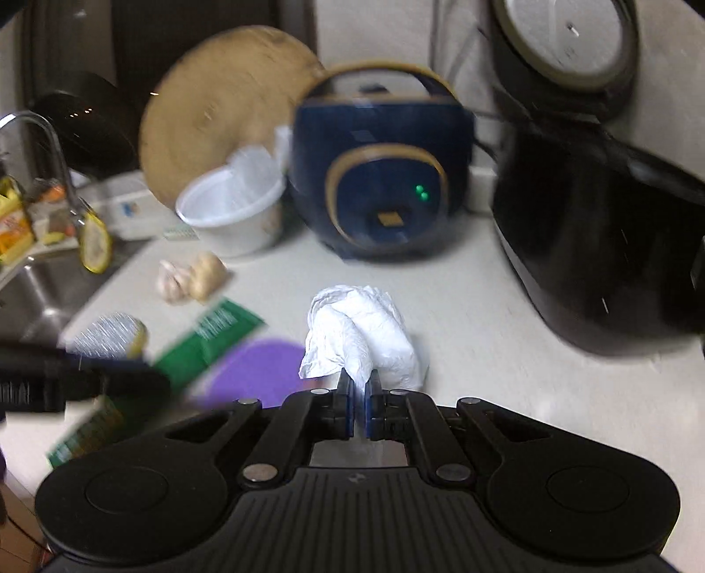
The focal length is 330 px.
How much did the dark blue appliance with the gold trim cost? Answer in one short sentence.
I can't tell its price from a photo.
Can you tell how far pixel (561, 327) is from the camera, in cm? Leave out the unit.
25.1
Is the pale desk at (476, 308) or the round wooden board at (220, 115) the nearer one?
pale desk
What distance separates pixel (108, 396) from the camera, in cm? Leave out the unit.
10.4
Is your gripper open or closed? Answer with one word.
Closed
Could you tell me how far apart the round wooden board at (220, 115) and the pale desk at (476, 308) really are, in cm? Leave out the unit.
47.9
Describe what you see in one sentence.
My gripper is holding a crumpled white cloth or tissue above a pale kitchen counter, with a dark blue appliance, a black appliance with its lid open, a round wooden board, a white tub and a sink around it.
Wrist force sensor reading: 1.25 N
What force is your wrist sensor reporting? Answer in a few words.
1.25 N
